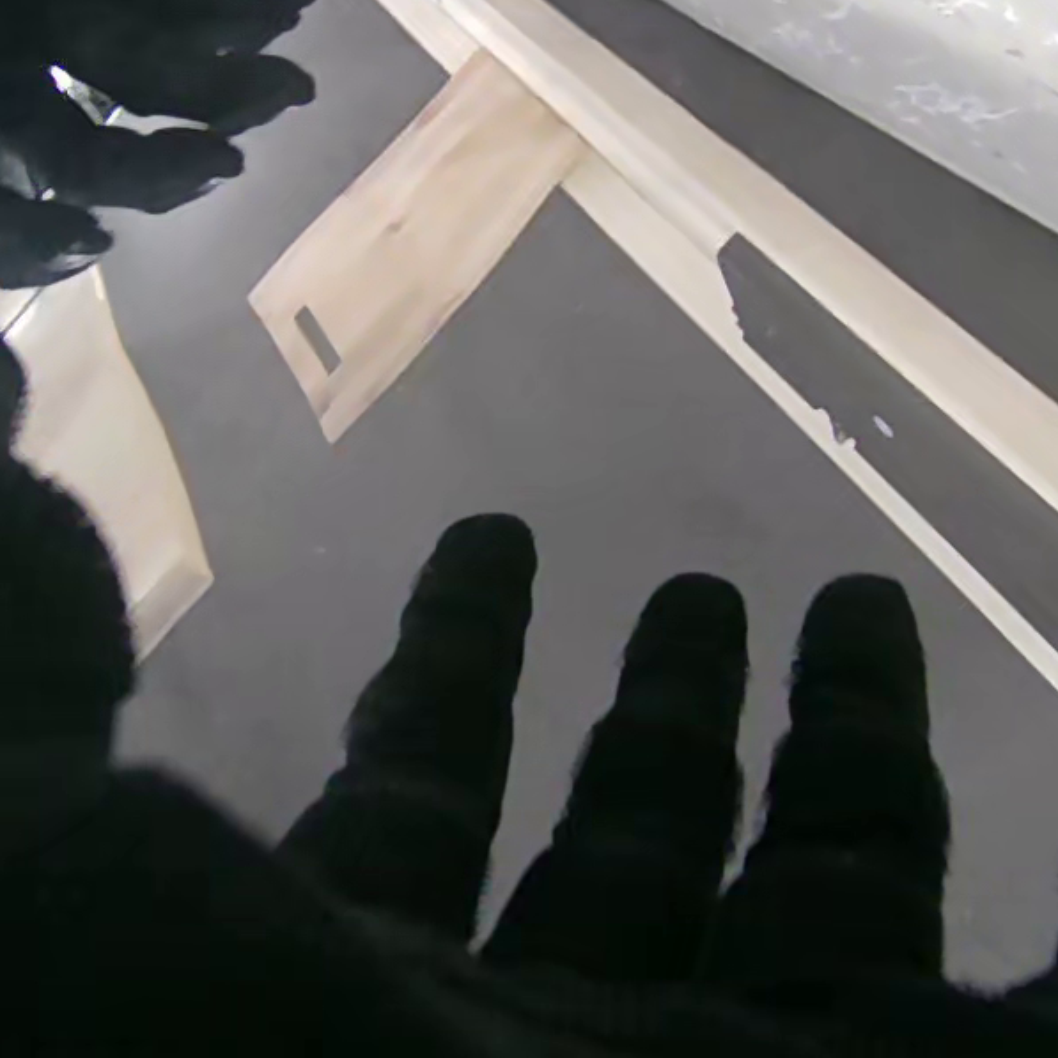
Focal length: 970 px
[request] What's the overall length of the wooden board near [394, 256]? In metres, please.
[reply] 0.275 m.
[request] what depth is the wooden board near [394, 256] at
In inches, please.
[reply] 29.0 in.
